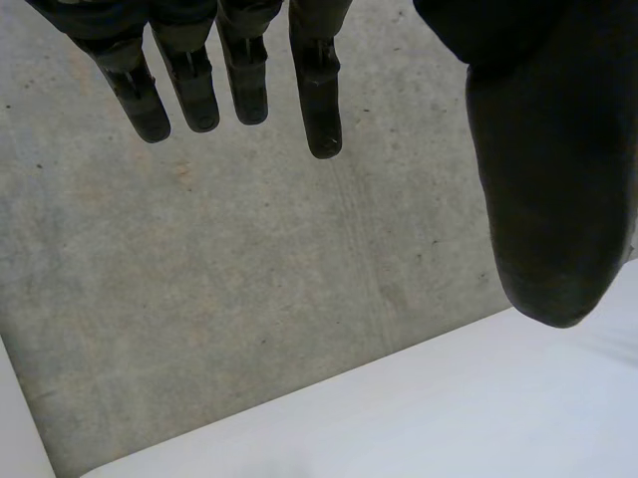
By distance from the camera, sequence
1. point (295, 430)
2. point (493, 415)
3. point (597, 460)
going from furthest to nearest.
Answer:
point (295, 430) → point (493, 415) → point (597, 460)

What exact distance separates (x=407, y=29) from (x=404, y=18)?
0.064ft

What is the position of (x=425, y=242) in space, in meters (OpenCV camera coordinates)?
(0.191, 0.000, 0.710)

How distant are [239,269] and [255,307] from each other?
6.9 centimetres

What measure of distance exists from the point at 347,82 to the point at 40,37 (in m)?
0.48

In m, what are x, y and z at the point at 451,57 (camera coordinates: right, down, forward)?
(0.238, -0.337, 0.707)

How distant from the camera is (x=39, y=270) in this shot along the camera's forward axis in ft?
1.92

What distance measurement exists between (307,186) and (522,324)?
436mm

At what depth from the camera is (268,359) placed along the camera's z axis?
0.66m

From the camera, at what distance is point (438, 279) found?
71.8 cm

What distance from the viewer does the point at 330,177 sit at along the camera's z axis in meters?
0.67

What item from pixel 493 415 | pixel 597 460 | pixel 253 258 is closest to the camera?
pixel 597 460

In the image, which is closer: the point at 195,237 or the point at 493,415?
the point at 493,415

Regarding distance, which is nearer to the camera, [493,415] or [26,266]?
[493,415]

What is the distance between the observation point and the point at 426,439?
0.45 m

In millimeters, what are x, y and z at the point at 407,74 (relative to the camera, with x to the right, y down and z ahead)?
(155, -299, 692)

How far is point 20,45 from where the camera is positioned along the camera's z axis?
57.8cm

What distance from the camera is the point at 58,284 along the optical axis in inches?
23.31

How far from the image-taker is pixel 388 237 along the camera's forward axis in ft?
2.28

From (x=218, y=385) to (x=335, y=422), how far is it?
216mm

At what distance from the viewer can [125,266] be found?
61.0 cm

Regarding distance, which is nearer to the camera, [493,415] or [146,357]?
[493,415]

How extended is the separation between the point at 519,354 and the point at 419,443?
0.23m
